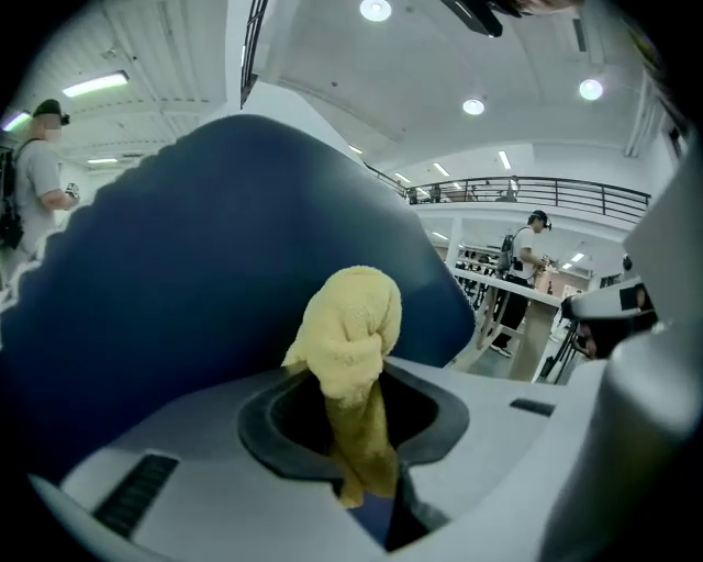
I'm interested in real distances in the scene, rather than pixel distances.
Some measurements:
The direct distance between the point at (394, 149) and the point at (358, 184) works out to 854.0 centimetres.
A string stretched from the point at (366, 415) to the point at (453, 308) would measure 23.6 centimetres.
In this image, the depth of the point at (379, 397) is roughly 8.3 centimetres.
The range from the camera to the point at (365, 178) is 15.4 centimetres.
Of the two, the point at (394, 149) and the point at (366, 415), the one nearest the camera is the point at (366, 415).
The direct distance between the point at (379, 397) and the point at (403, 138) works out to 829.5 centimetres.
